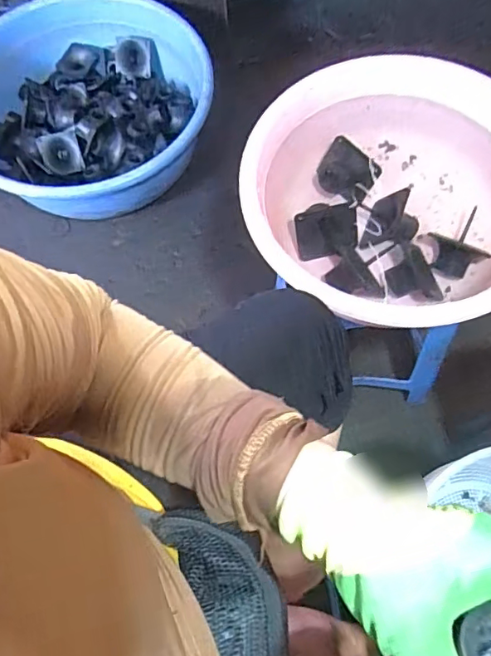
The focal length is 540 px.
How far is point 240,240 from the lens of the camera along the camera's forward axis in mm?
1423

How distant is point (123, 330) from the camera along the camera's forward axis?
0.336m

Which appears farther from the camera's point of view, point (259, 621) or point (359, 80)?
point (359, 80)

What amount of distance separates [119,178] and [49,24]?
2.086 feet

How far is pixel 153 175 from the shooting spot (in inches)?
51.25

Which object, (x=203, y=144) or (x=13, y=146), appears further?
(x=203, y=144)

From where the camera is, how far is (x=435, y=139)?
877 mm

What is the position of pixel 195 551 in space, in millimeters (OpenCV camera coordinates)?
(-37, 164, 386)

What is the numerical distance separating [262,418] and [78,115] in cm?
134.2

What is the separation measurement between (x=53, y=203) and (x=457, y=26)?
1449 mm

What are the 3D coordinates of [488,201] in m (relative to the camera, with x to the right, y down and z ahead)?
(0.376, -0.194, 0.841)

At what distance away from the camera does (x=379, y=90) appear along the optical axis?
86.0cm

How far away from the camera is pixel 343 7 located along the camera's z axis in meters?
1.823

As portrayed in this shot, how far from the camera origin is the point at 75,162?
139.2 cm

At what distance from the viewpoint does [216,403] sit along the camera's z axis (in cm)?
30.2

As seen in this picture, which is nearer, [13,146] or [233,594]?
[233,594]

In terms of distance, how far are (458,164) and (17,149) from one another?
3.579ft

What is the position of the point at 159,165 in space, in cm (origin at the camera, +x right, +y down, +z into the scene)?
(-19.7, -37.2, 128.5)

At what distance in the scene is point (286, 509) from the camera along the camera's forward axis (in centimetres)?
26.8

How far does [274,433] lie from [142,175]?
1.076 meters

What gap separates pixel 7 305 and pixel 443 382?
105.6cm

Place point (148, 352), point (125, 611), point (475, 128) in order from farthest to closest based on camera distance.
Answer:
1. point (475, 128)
2. point (148, 352)
3. point (125, 611)

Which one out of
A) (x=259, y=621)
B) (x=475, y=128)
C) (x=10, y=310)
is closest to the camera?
(x=10, y=310)
